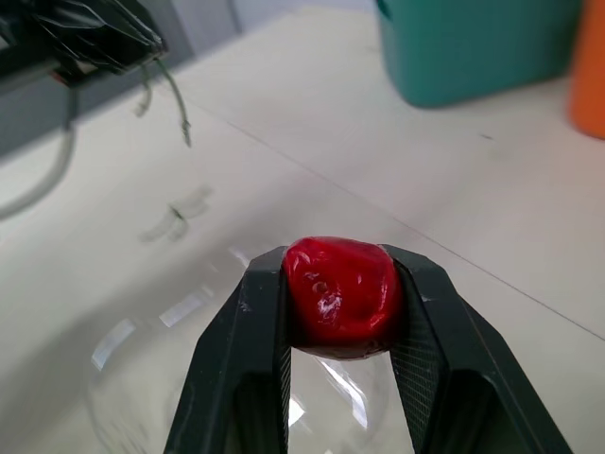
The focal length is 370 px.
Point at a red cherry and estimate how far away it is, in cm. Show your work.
Position in the image: (343, 281)
Endpoints: (338, 239), (351, 358)
Size in the image = √((351 − 338)² + (358 − 239)²) = 120 px
Physical size ≈ 2.5 cm
Distance = focal length × physical size / size in the image = 370 × 2.5 / 120 = 7.7 cm
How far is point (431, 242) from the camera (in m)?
0.33
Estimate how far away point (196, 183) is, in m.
0.46
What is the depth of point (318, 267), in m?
0.07
